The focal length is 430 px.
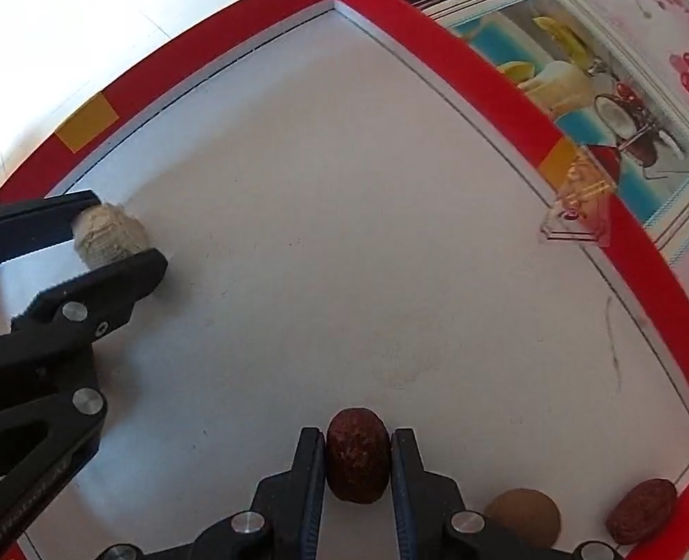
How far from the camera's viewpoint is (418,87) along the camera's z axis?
0.16 metres

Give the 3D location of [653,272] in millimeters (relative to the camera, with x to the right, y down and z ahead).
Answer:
(102, -6, 116)

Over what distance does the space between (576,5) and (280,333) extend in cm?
23.5

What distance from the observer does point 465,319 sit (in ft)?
0.44

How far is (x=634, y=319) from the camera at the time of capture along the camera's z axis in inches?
5.19

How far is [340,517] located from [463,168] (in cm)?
12.7

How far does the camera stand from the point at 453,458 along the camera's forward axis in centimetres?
12.3

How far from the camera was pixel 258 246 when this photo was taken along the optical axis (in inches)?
5.70

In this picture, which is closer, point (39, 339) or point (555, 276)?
point (39, 339)

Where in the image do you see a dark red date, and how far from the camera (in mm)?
[358,463], 104 mm

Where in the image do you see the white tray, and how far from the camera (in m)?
(362, 221), 0.145 m

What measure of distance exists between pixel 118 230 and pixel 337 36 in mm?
123

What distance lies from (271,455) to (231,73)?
15.3 centimetres

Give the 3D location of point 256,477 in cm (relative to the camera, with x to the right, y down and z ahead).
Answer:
(-2.9, 6.2, 12.4)

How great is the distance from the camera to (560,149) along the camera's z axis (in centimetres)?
12.5

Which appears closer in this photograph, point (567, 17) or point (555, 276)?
point (555, 276)

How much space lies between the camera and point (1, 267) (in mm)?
154

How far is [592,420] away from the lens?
12.4 centimetres

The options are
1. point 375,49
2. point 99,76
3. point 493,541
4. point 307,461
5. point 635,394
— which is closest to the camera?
point 493,541

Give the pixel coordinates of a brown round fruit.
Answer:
(525, 517)
